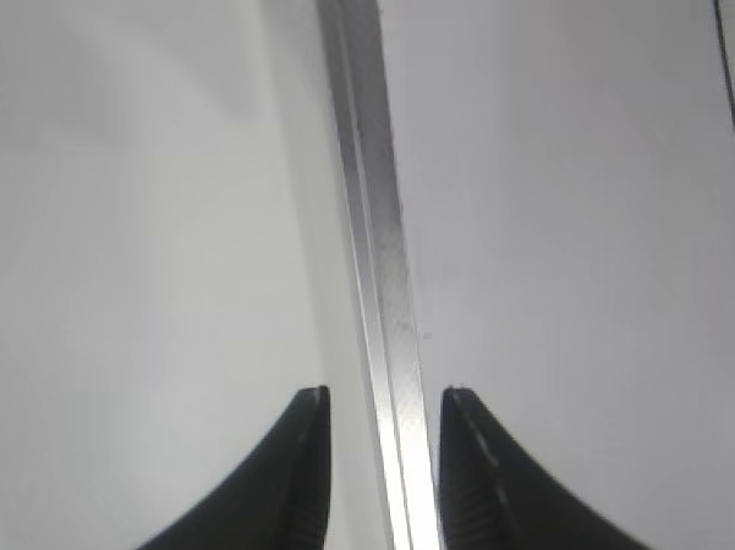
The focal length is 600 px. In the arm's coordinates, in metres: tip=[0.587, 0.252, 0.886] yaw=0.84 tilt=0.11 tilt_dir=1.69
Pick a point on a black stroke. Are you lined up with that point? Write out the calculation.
Black stroke: at (728, 73)
Going straight down, the gripper lands at: (362, 286)
Gap right in the image ≈ 0.126 m
Gap up in the image ≈ 0.075 m
Image right, in the arm's axes = (cos(yaw), sin(yaw)) = (cos(0.84), sin(0.84)) = (0.667, 0.745)
Image up, in the arm's axes = (-sin(yaw), cos(yaw)) = (-0.745, 0.667)
Move = gap right × image right + gap up × image up = 0.126 × (0.667, 0.745) + 0.075 × (-0.745, 0.667) = (0.028, 0.144) m
Target = tip + move = (0.587, 0.252) + (0.028, 0.144) = (0.615, 0.396) m
Length of the move = √(0.028² + 0.144²) = 0.147 m
Lined up (within 0.02 m)? 0.147 ≥ 0.02, so no
